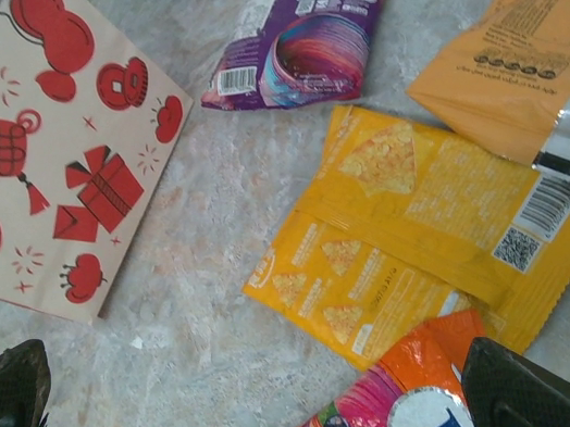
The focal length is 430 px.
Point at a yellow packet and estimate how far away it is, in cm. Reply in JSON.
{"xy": [500, 228], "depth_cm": 18.8}
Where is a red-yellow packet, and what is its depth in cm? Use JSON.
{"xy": [404, 415], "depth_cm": 17.4}
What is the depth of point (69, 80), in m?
0.290
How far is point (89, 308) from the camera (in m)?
0.330
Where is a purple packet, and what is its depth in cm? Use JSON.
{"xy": [298, 53], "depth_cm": 28.2}
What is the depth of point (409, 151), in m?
0.223
